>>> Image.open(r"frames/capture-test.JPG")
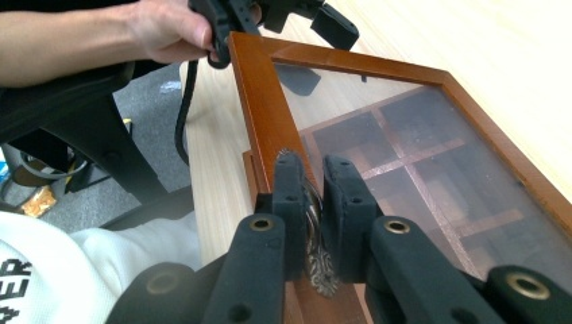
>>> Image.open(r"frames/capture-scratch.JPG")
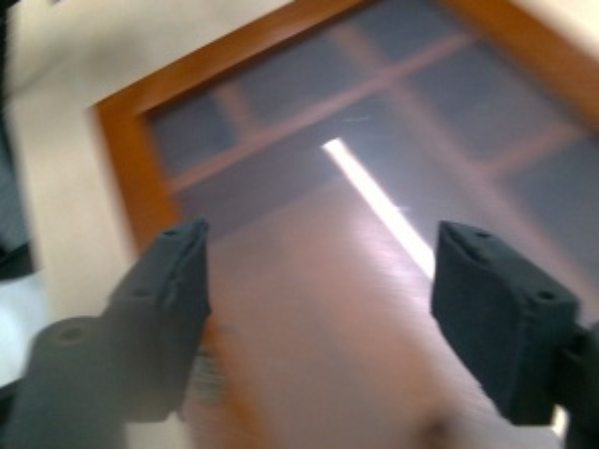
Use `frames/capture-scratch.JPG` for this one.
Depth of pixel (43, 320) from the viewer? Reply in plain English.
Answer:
The scene depth at pixel (43, 320) is 32.2 centimeters.
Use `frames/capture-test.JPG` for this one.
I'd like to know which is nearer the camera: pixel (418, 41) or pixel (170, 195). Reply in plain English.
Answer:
Checking pixel (418, 41) against pixel (170, 195), the one with less depth is pixel (418, 41).
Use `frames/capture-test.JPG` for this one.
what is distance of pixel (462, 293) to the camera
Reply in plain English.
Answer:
The range from the camera to pixel (462, 293) is 5.2 centimeters.
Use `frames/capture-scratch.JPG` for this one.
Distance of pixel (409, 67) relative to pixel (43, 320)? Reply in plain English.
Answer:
The actual distance between pixel (43, 320) and pixel (409, 67) is close to 31.2 centimeters.
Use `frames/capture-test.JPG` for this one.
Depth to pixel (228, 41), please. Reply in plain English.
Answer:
The z-distance from the camera to pixel (228, 41) is 19.7 centimeters.
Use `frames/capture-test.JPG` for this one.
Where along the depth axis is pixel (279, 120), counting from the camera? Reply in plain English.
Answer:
From the lens, pixel (279, 120) is about 16.2 centimeters away.
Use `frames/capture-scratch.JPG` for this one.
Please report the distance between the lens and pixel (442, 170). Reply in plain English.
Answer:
The range from the camera to pixel (442, 170) is 22.9 centimeters.
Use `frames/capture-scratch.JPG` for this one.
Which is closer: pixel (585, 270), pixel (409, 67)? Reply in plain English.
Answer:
Of pixel (585, 270) and pixel (409, 67), nearest the camera position is pixel (585, 270).
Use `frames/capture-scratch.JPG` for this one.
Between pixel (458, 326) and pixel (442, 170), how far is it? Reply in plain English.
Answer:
Straight-line distance, pixel (442, 170) to pixel (458, 326): 15.2 centimeters.
